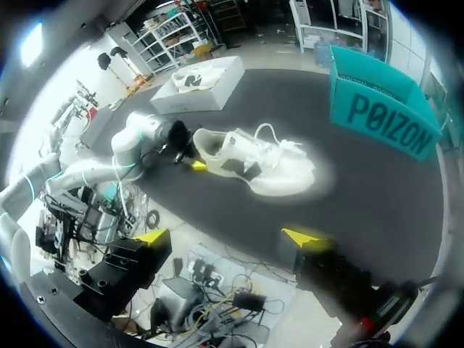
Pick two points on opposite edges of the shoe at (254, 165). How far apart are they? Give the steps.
Physical size ≈ 12.8 cm
Edges: (252, 135), (256, 193)
Size in pixels = √((256 - 252)² + (193 - 135)²) = 58 px
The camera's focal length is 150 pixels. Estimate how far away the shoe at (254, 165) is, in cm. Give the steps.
Distance = focal length × physical size / size in pixels = 150 × 12.8 / 58 = 33.1 cm
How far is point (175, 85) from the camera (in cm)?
70.1
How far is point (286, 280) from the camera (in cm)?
75.9
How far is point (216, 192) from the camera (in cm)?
39.4
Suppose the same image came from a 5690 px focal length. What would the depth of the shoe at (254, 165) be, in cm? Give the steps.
Distance = focal length × physical size / size in pixels = 5690 × 12.8 / 58 = 1255.7 cm
